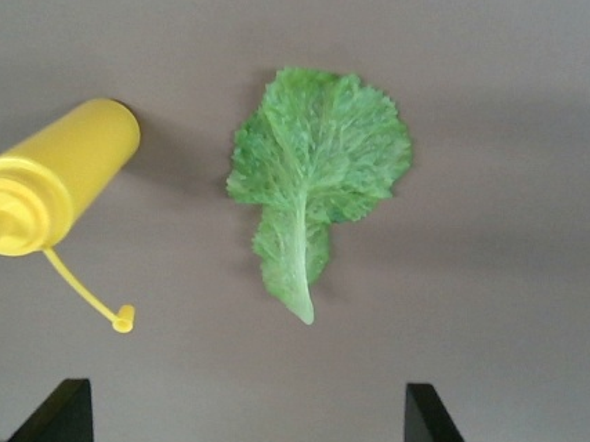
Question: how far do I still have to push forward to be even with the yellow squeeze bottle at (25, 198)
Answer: Ignoring sideways offset, the yellow squeeze bottle at (25, 198) is ahead of the fingertips along the gripper's pointing direction by 7.5 centimetres.

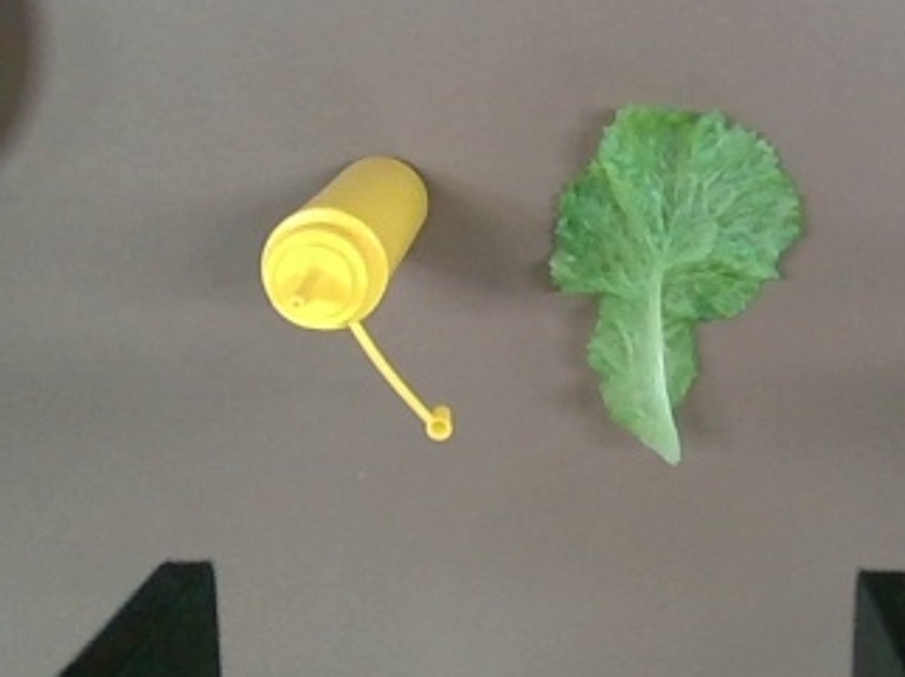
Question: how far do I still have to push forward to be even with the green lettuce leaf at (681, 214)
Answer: Ignoring sideways offset, the green lettuce leaf at (681, 214) is ahead of the fingertips along the gripper's pointing direction by 37.1 centimetres.

